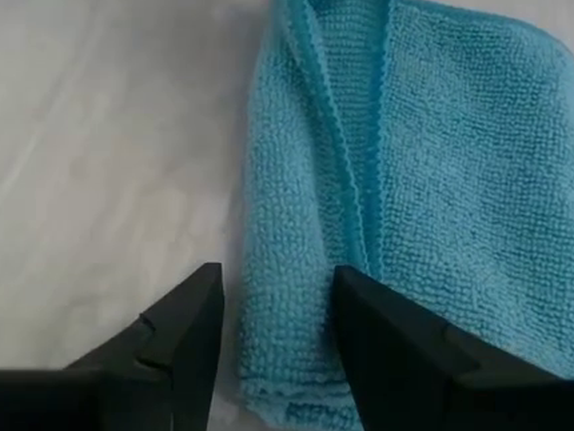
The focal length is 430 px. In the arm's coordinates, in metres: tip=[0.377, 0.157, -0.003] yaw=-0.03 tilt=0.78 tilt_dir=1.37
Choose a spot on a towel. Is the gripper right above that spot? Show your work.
Towel: at (457, 171)
Where the gripper would land: (282, 278)
Gap right in the picture ≈ 0.058 m
Gap up in the picture ≈ 0.037 m
Picture right, in the arm's axes = (cos(yaw), sin(yaw)) = (cos(-0.03), sin(-0.03)) = (1.000, -0.030)
Picture up, in the arm's axes = (-sin(yaw), cos(yaw)) = (0.030, 1.000)
Move = gap right × picture right + gap up × picture up = 0.058 × (1.000, -0.030) + 0.037 × (0.030, 1.000) = (0.059, 0.035) m
Target = tip + move = (0.377, 0.157) + (0.059, 0.035) = (0.436, 0.192) m
Length of the move = √(0.059² + 0.035²) = 0.069 m
Lined up (within 0.02 m)? 0.069 ≥ 0.02, so no
